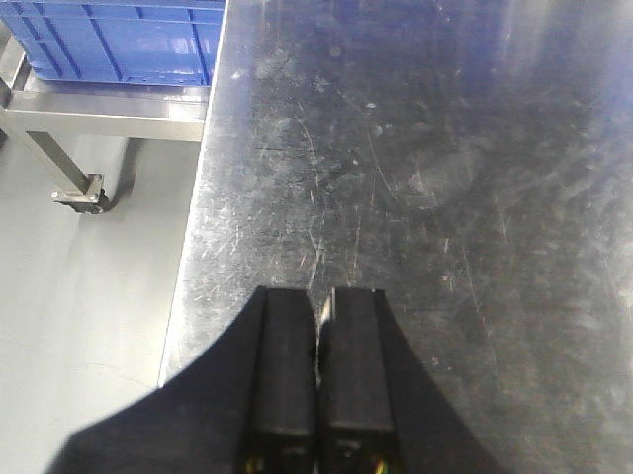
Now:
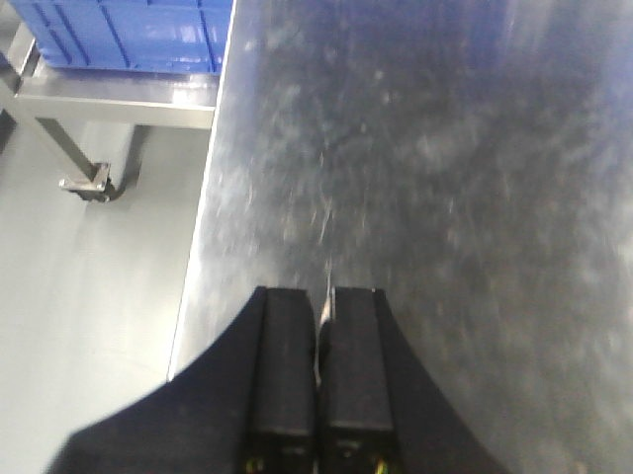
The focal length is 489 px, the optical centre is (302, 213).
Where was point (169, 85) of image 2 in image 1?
[162, 98]
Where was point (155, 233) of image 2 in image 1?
[150, 245]
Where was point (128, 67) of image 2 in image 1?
[120, 80]
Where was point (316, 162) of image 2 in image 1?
[305, 200]
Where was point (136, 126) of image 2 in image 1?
[130, 139]
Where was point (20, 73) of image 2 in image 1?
[10, 86]
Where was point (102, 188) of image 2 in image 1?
[95, 199]
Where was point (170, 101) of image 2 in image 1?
[163, 114]
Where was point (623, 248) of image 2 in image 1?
[625, 290]
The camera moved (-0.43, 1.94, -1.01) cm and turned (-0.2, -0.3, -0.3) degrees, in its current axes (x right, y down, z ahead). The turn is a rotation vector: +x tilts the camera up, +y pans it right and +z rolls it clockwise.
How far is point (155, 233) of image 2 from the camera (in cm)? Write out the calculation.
In image 1: (150, 245)
Lens distortion: small
Corrected for the turn = (150, 245) rotated by (0.2, 0.3, 0.3) degrees = (153, 242)
Disparity in y = 242 - 233 = 9 px, too small to triangulate
Estimated depth: about 112.5 cm
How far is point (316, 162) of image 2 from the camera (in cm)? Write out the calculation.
In image 1: (305, 200)
Lens distortion: small
Corrected for the turn = (305, 200) rotated by (0.2, 0.3, 0.3) degrees = (308, 198)
Disparity in y = 198 - 162 = 36 px
Pixels from centre = 198 - 213 = -15 px
Depth = (focal length * move down - pixels from centre * move ahead) / disparity = (489 * 1.94 - (-15) * (-1.01)) / 36 = (948.66 - 15.15) / 36 = 933.51 / 36 = 25.9 cm
